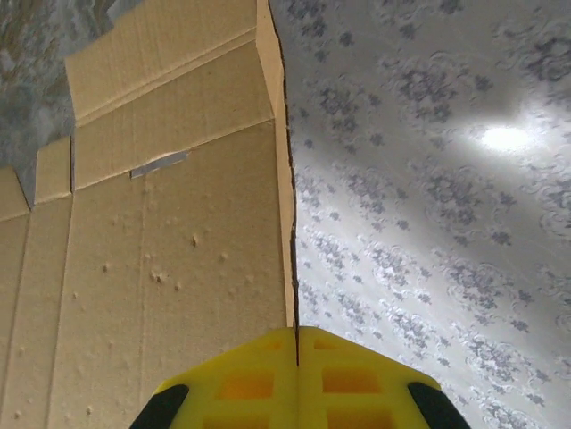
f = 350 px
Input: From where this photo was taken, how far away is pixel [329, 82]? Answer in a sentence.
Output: The estimated depth of pixel [329, 82] from the camera is 32.0 centimeters.
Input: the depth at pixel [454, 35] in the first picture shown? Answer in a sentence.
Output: Along the camera's viewing axis, pixel [454, 35] in the first picture shown is 23.1 centimeters out.
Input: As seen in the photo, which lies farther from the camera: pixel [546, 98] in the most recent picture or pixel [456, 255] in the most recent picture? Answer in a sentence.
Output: Comparing pixel [456, 255] in the most recent picture and pixel [546, 98] in the most recent picture, the more distant object is pixel [456, 255] in the most recent picture.
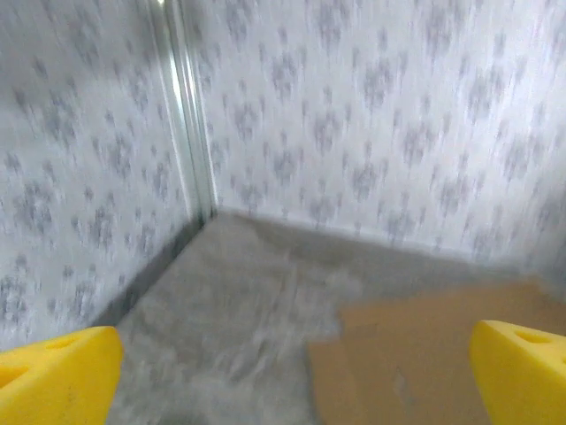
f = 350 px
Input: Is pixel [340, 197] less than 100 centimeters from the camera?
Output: yes
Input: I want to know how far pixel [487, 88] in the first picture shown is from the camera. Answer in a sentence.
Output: The camera depth at pixel [487, 88] in the first picture shown is 23.2 centimeters.
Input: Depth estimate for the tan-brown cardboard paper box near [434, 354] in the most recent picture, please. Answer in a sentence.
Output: Measured from the camera, the tan-brown cardboard paper box near [434, 354] in the most recent picture is 36.7 centimeters away.
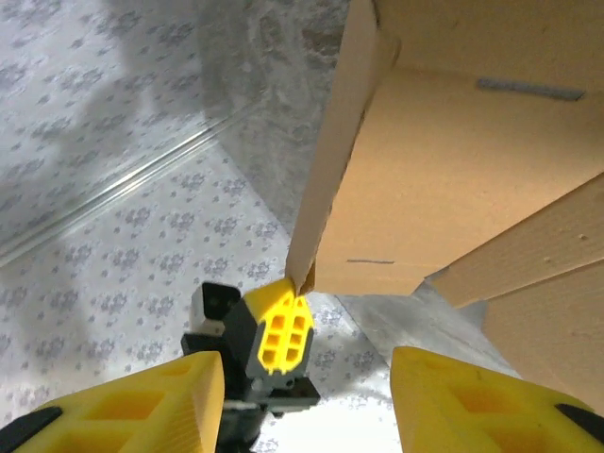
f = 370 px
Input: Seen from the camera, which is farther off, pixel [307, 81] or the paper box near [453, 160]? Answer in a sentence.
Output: Checking pixel [307, 81] against the paper box near [453, 160], the farther from the camera turns out to be pixel [307, 81].
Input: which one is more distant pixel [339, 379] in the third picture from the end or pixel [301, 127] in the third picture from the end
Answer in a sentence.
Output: Of pixel [339, 379] in the third picture from the end and pixel [301, 127] in the third picture from the end, the one with the larger depth is pixel [301, 127] in the third picture from the end.
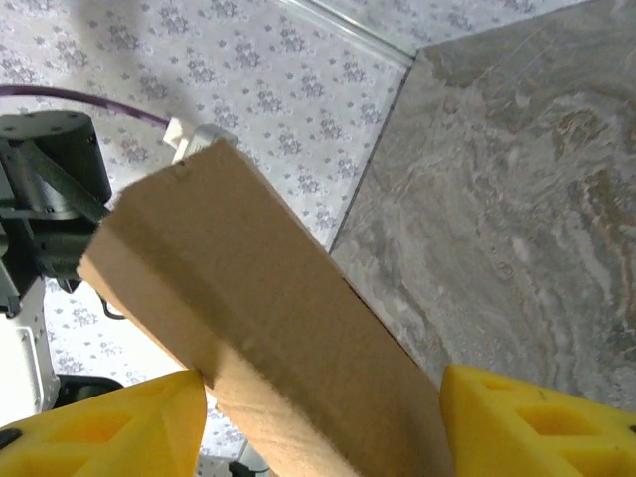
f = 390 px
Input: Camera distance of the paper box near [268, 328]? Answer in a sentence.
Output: The distance between the camera and the paper box near [268, 328] comes out to 7.9 centimeters.
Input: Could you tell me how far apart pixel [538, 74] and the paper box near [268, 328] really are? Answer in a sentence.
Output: The estimated distance from the paper box near [268, 328] to pixel [538, 74] is 47.4 centimeters.
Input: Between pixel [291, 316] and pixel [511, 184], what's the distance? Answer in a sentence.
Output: Measured in 3D, the distance from pixel [291, 316] to pixel [511, 184] is 39.8 centimeters.
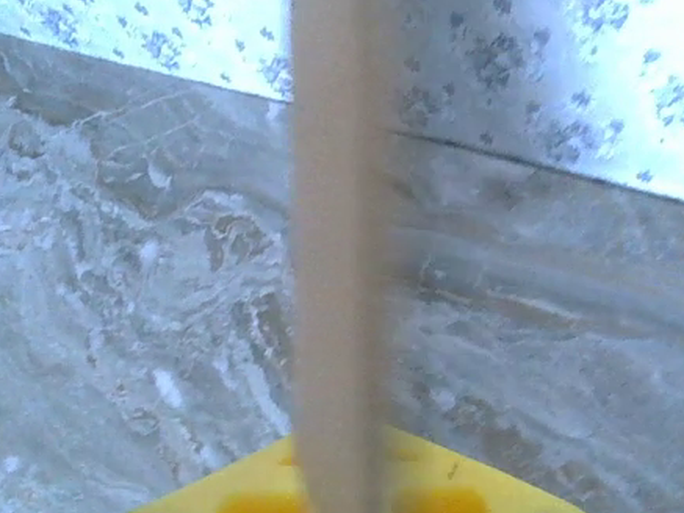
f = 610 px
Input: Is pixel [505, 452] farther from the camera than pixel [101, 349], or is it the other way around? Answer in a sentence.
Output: Ranking pixel [505, 452] and pixel [101, 349] by depth, the farther comes out as pixel [101, 349].
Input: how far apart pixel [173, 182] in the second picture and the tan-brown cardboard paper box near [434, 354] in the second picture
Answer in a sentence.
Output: The distance from pixel [173, 182] in the second picture to the tan-brown cardboard paper box near [434, 354] in the second picture is 41.2 centimeters.
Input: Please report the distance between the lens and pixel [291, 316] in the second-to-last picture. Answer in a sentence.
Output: The camera sees pixel [291, 316] in the second-to-last picture at a depth of 8.5 centimeters.
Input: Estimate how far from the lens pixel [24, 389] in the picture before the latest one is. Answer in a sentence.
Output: Pixel [24, 389] in the picture before the latest one sits 36.0 centimeters from the camera.
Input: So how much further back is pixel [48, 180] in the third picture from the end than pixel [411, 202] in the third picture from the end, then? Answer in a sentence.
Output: Measured from the camera, pixel [48, 180] in the third picture from the end sits behind pixel [411, 202] in the third picture from the end by 36.1 centimeters.
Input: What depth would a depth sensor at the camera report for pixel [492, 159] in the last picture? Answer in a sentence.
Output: The camera is separated from pixel [492, 159] in the last picture by 47.5 centimeters.
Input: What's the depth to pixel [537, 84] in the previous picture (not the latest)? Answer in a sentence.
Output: In camera coordinates, pixel [537, 84] in the previous picture (not the latest) has a depth of 42.2 centimeters.
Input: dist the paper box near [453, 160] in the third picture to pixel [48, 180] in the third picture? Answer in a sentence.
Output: The Euclidean distance from the paper box near [453, 160] in the third picture to pixel [48, 180] in the third picture measures 62.0 centimeters.
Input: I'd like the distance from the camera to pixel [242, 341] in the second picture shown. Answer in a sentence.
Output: The camera sees pixel [242, 341] in the second picture shown at a depth of 38.5 centimeters.
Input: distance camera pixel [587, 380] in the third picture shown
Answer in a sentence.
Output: In camera coordinates, pixel [587, 380] in the third picture shown has a depth of 26.2 centimeters.
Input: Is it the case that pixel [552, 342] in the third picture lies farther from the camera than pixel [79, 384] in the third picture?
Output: no
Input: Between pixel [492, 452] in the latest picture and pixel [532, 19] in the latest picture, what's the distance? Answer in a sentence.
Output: The distance separating pixel [492, 452] in the latest picture and pixel [532, 19] in the latest picture is roughly 26.3 centimeters.
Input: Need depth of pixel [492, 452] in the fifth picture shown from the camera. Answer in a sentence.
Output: The distance from the camera to pixel [492, 452] in the fifth picture shown is 38.2 centimeters.
